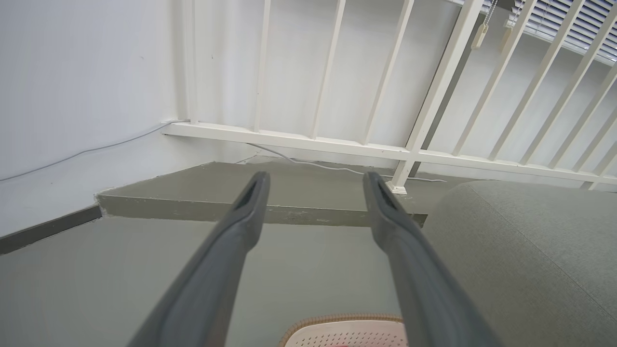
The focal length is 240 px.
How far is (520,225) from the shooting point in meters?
0.446

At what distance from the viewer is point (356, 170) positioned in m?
1.035

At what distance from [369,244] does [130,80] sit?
31.82 inches

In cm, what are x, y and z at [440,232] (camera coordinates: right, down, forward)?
(33.9, 16.9, 59.6)

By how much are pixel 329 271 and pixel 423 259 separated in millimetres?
631

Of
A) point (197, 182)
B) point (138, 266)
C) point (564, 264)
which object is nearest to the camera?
point (564, 264)

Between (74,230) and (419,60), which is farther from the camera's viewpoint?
(419,60)

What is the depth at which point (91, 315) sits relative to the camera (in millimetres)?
439

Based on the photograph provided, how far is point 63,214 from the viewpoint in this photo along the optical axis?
22.73 inches

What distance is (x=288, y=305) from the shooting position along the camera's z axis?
540 millimetres

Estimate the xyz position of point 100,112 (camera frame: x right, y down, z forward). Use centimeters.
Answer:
(-49.8, -13.0, 54.4)

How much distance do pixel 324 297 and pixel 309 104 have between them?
2.306 feet

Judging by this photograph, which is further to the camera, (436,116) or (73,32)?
(436,116)

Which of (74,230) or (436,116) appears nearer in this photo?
(74,230)

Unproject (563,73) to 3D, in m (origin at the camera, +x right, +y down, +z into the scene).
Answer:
(1.003, -0.364, 0.862)

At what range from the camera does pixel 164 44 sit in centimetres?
58.9

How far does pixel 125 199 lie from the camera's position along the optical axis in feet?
2.118

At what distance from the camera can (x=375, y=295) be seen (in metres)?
0.601

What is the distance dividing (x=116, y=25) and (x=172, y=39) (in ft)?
0.421

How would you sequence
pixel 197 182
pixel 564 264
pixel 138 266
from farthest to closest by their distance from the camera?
pixel 197 182 → pixel 138 266 → pixel 564 264

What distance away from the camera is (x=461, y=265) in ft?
1.695

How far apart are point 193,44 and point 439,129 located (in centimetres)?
100.0

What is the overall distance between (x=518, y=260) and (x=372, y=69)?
78.0cm
